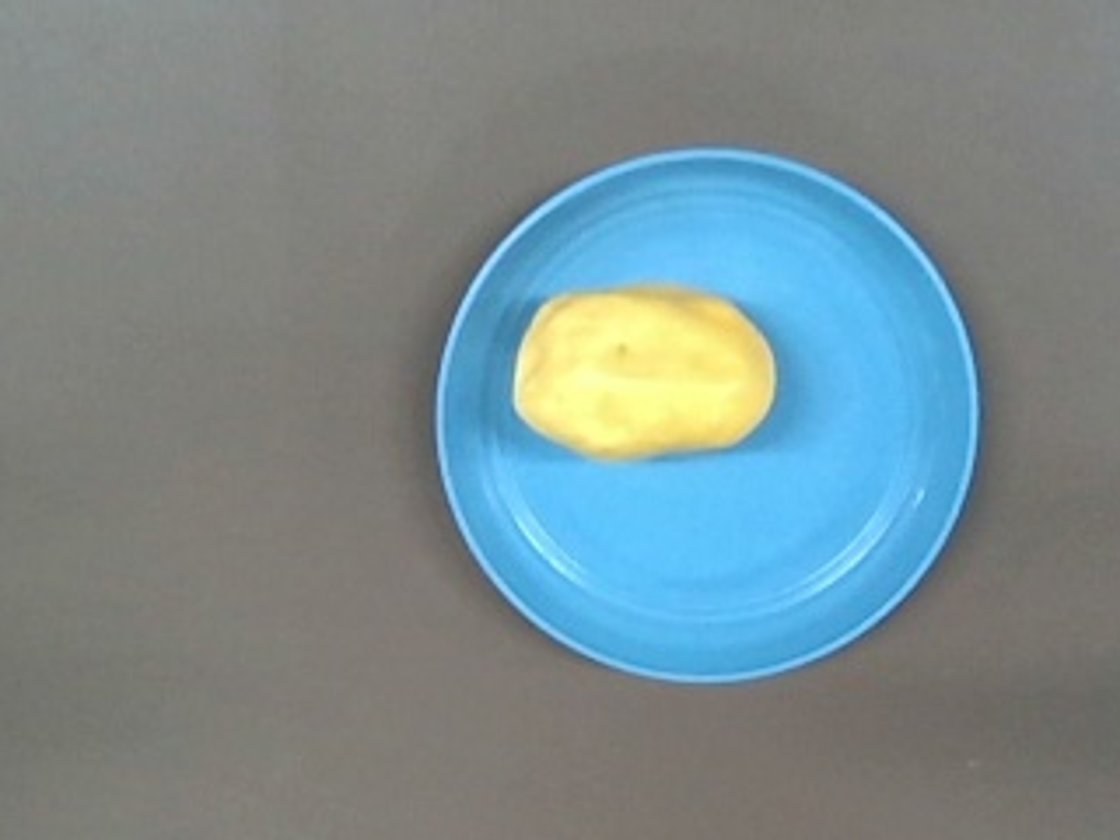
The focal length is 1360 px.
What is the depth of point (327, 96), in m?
0.495
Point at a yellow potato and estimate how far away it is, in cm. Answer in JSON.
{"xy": [628, 372], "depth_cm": 46.1}
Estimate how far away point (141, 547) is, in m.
0.543
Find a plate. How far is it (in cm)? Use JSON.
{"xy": [722, 565], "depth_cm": 53.4}
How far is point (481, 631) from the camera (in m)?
0.549
